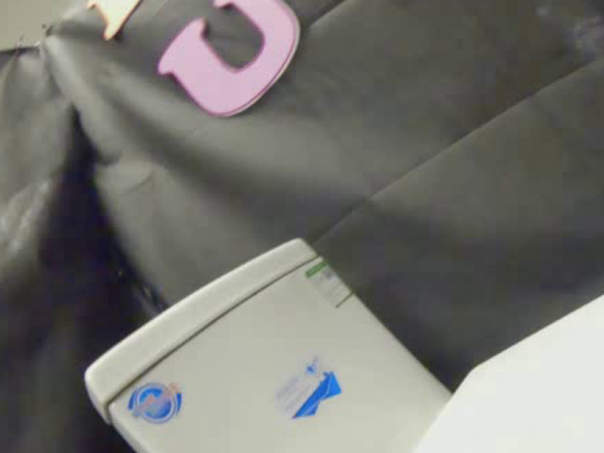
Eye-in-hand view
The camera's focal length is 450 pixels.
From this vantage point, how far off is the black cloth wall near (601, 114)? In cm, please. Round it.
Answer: 54 cm
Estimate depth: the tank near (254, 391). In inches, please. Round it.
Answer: 16 in
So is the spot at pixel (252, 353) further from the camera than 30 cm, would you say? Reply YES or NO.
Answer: YES
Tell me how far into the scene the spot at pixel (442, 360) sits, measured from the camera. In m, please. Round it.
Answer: 0.69 m
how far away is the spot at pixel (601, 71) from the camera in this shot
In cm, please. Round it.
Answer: 54 cm
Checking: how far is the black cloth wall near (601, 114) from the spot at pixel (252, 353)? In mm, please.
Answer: 588 mm
